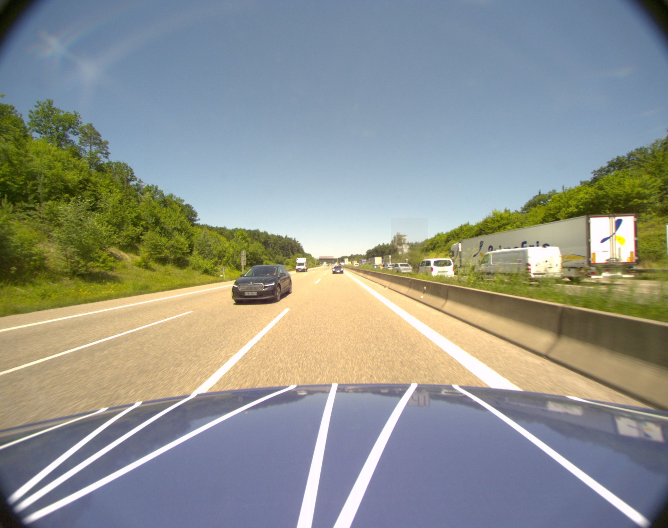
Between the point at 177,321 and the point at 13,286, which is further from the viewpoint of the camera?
the point at 13,286

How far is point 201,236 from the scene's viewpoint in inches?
1312

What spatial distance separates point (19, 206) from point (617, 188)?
55.8 meters

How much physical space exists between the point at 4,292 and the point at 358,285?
62.7ft

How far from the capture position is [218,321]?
23.8 feet

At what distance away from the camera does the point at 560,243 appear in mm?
14933

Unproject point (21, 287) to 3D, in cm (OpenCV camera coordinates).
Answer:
(-1665, 110, 1243)

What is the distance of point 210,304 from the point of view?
10585 mm

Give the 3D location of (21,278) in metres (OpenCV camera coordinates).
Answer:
(-17.32, 0.62, 12.94)

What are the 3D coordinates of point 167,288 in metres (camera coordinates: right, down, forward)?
(-12.37, 1.65, 17.34)

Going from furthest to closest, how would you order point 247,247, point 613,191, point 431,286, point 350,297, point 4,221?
point 247,247 > point 613,191 > point 4,221 > point 350,297 > point 431,286

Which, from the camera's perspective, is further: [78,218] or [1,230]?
[78,218]

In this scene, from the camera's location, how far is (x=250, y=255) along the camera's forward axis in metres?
47.7

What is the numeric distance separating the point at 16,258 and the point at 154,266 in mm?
10809

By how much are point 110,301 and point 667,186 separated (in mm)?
48488

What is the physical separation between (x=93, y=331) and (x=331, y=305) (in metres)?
7.22

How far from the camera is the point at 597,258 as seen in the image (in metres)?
12.6

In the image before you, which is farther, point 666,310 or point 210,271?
point 210,271

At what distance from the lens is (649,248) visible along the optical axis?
12.6 m

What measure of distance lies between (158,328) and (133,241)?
2583cm

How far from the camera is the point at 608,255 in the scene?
41.9 feet

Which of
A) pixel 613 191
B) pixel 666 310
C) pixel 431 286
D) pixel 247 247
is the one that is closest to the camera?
pixel 666 310

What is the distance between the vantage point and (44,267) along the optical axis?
1449cm
